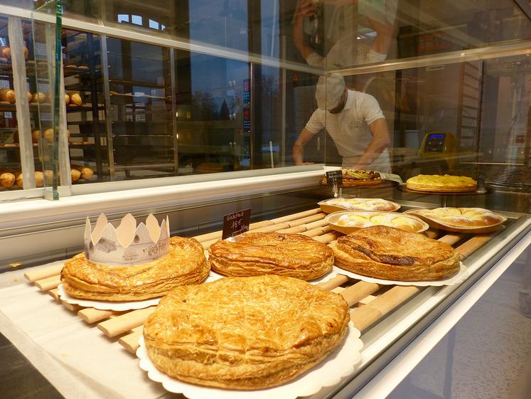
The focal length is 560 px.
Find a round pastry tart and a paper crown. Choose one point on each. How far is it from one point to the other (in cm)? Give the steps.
Round pastry tart: at (244, 331), depth ≈ 82.0 cm
Paper crown: at (126, 241), depth ≈ 104.4 cm
Difference across the image ≈ 25.6 cm
Depth difference = 104.4 − 82.0 = 22.4 cm
Total distance = √(difference across the image² + depth difference²) = √(25.6² + 22.4²) = 34.0 cm
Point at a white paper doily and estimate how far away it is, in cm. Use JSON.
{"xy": [416, 283], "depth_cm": 112.3}
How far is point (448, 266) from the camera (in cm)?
115.5
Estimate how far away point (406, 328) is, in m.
0.982
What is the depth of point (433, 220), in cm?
152.1
